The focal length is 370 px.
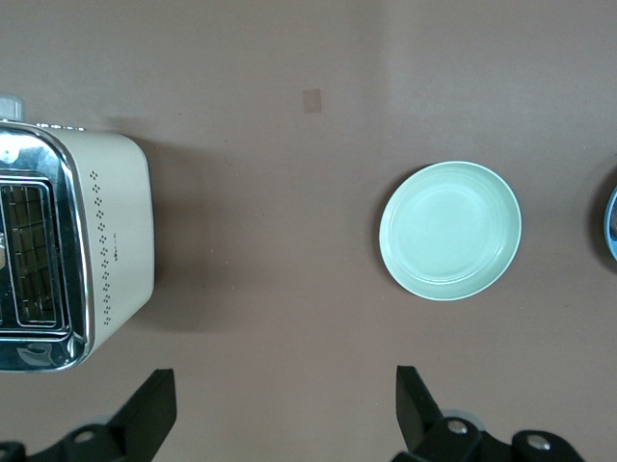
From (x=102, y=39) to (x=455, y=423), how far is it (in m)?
0.572

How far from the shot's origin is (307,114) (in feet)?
1.643

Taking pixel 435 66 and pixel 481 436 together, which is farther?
pixel 435 66

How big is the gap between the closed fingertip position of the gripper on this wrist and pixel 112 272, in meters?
0.319

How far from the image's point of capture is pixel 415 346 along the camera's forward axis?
1.899ft

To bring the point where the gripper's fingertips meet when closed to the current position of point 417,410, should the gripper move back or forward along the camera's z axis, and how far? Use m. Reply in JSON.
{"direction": "back", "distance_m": 0.048}

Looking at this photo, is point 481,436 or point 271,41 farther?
point 271,41

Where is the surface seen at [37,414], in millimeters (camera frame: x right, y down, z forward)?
(-439, 288, 594)

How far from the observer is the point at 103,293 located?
1.285ft

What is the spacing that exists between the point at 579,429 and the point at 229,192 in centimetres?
68.5

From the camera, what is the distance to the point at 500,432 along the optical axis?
0.616m

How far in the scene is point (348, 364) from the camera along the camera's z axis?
58.3 centimetres

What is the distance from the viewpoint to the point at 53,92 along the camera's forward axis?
48.9cm

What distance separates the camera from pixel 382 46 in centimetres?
48.4

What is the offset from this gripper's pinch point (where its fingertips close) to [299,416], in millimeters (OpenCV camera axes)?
(-9, 232, 439)

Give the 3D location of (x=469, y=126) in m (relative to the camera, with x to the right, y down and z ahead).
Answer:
(0.217, -0.149, 0.508)

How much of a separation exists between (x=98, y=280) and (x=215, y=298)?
0.197 m

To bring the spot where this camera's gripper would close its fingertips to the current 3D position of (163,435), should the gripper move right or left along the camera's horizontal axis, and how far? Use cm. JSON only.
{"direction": "left", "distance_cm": 4.4}

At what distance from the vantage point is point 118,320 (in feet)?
1.423

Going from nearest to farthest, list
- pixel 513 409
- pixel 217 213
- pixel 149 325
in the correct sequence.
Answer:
pixel 217 213 < pixel 149 325 < pixel 513 409

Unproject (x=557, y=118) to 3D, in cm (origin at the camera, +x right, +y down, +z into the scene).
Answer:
(33.7, -16.0, 50.8)

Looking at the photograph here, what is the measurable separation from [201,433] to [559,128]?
2.331 ft

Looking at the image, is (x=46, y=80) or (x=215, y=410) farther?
(x=215, y=410)

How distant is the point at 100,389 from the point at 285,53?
0.577 meters

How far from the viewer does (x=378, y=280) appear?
0.554m

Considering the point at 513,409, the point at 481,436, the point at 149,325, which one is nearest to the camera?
the point at 481,436

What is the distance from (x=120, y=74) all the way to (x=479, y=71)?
18.69 inches
